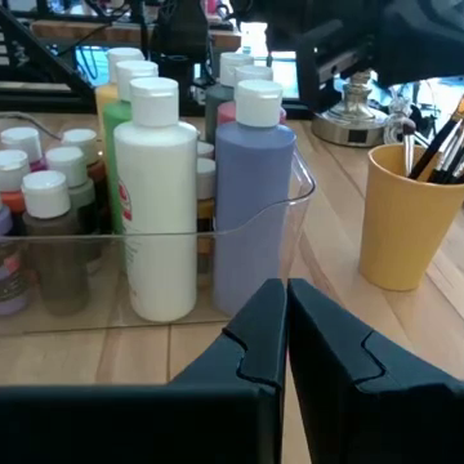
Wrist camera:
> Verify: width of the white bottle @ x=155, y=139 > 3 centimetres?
Yep.
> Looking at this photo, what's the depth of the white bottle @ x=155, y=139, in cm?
22.9 centimetres.
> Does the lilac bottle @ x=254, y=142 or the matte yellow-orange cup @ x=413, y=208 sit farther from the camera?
The matte yellow-orange cup.
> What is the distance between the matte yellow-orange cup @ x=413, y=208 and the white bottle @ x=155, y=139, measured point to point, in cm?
18.8 centimetres.
